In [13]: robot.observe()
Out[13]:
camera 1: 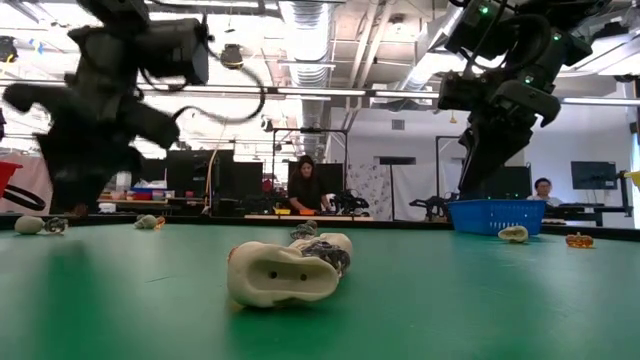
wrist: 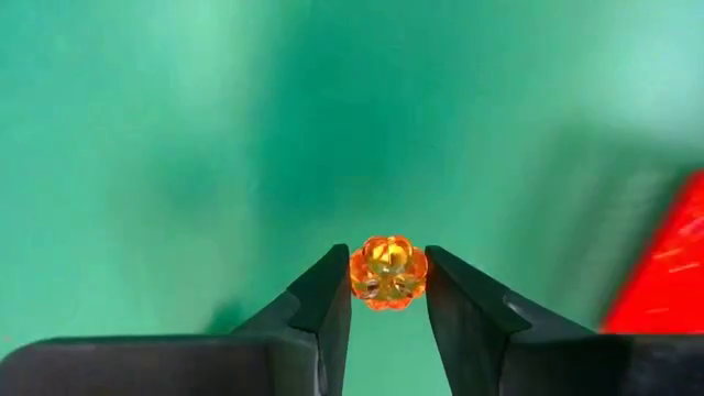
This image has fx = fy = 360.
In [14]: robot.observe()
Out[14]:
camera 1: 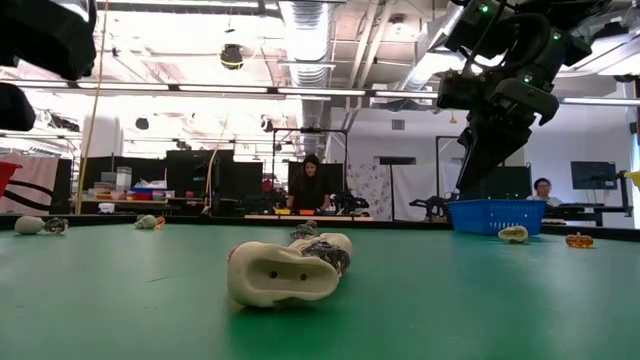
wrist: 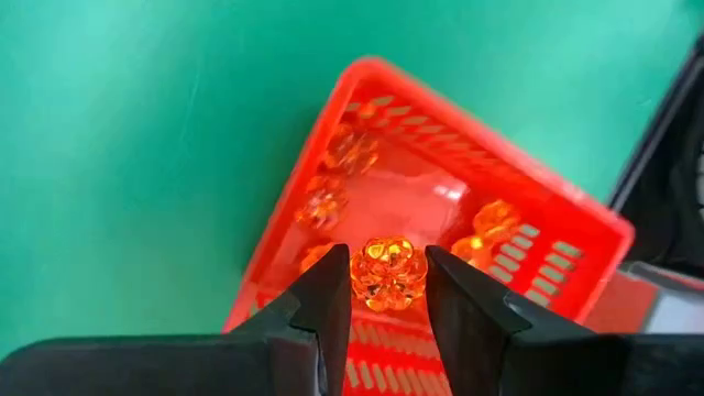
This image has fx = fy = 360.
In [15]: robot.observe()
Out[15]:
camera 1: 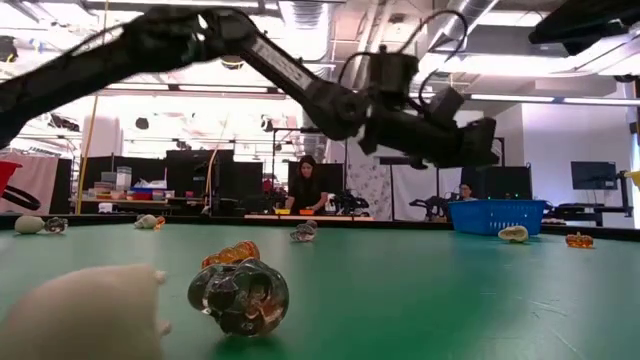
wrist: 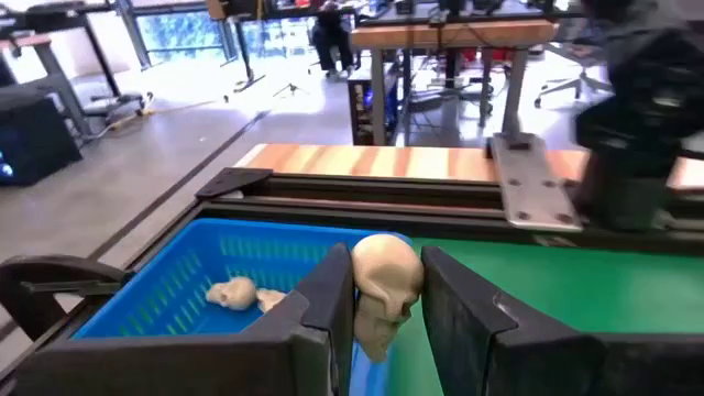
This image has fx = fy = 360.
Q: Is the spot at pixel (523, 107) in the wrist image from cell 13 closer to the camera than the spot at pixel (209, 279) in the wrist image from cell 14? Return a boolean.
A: true
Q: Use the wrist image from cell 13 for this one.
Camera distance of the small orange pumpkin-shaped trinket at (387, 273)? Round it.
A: 4 inches
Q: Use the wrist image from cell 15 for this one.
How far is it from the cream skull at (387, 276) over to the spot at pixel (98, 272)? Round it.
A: 10 inches
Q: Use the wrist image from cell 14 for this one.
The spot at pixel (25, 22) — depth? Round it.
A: 5 inches
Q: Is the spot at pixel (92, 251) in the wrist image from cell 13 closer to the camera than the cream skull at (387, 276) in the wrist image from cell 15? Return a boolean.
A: false
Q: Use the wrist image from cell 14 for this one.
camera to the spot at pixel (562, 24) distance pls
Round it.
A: 7 inches
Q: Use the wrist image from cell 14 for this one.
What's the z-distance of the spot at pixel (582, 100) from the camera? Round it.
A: 8 inches
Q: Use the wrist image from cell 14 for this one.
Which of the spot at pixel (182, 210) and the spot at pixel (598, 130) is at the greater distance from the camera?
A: the spot at pixel (598, 130)
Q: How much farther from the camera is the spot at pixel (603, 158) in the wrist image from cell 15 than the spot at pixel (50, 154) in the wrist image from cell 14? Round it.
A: 5 inches
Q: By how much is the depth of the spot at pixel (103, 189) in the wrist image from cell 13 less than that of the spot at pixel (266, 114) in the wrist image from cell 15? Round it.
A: 115 inches
